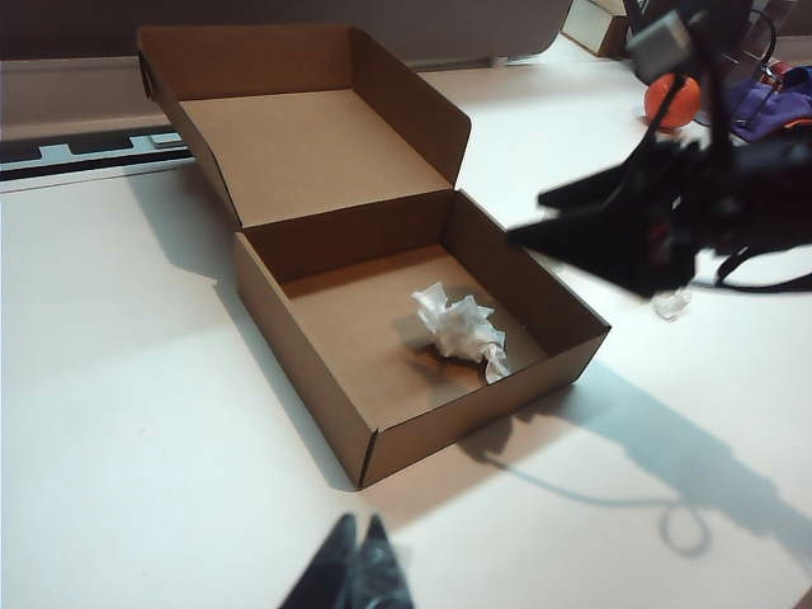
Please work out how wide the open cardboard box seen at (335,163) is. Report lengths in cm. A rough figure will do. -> 22 cm
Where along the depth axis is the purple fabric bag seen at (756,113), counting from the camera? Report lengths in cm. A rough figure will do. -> 89 cm
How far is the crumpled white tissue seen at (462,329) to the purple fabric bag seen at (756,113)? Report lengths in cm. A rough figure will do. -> 75 cm
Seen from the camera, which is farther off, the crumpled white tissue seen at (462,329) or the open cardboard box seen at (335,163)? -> the open cardboard box
